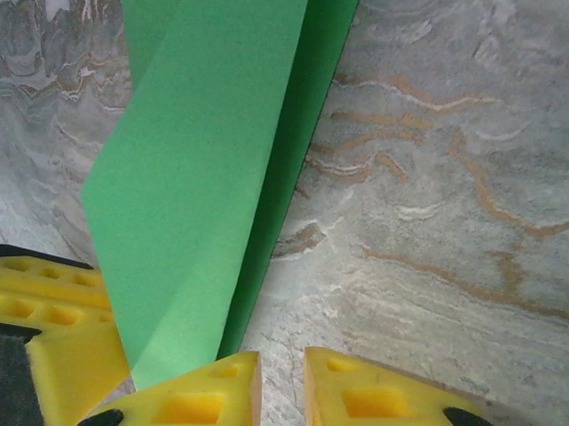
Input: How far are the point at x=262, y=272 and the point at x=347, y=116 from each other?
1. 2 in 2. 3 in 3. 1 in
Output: 1.
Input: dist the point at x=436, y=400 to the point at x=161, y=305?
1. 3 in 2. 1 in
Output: 1.
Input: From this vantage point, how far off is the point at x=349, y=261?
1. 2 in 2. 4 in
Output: 2.
